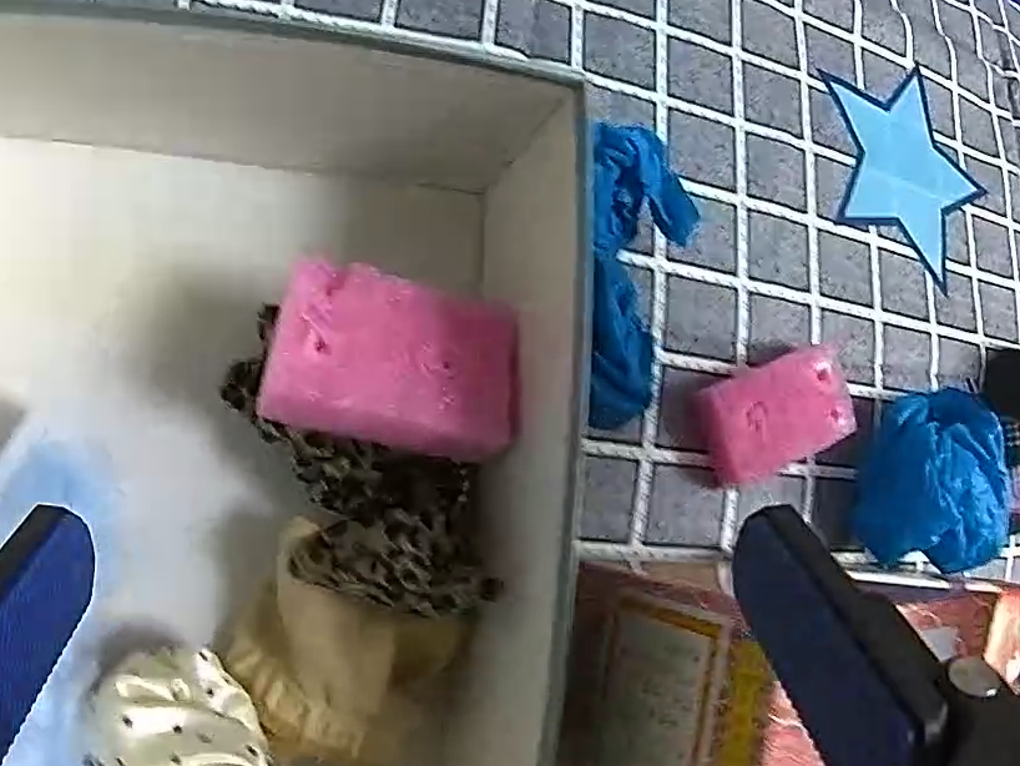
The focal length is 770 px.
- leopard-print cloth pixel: (380, 515)
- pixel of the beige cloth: (333, 654)
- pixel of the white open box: (556, 316)
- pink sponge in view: Y
